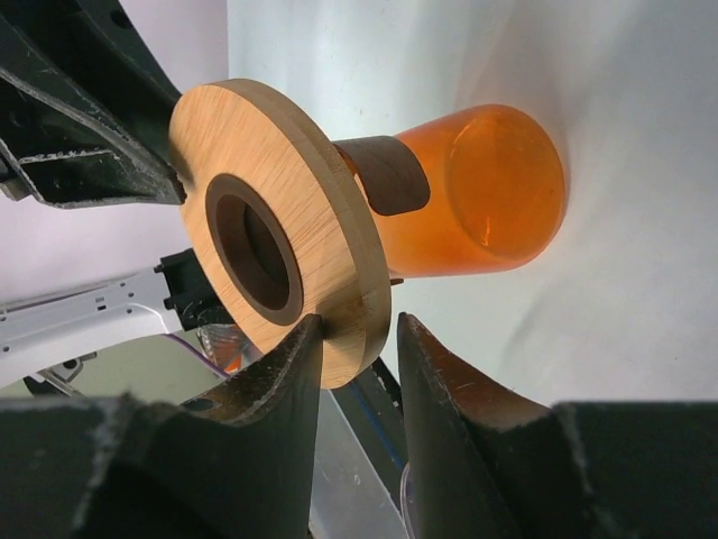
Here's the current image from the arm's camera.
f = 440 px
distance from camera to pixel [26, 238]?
Depth: 68.5 cm.
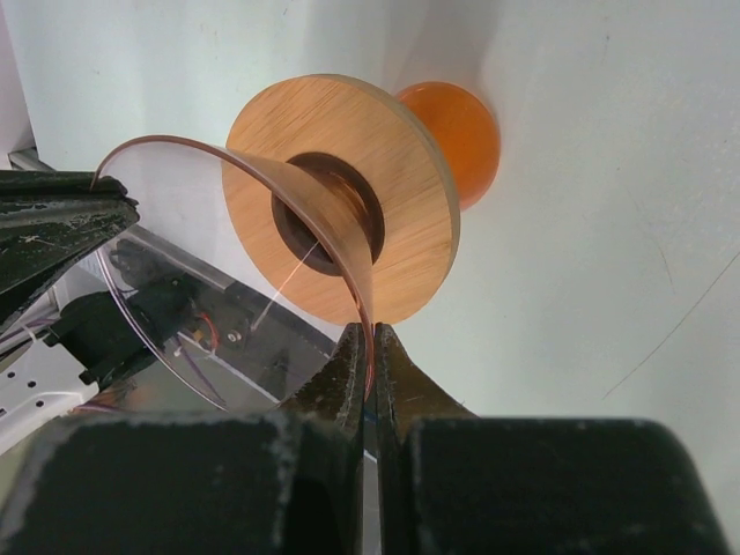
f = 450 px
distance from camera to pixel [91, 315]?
Depth: 43.2 cm.
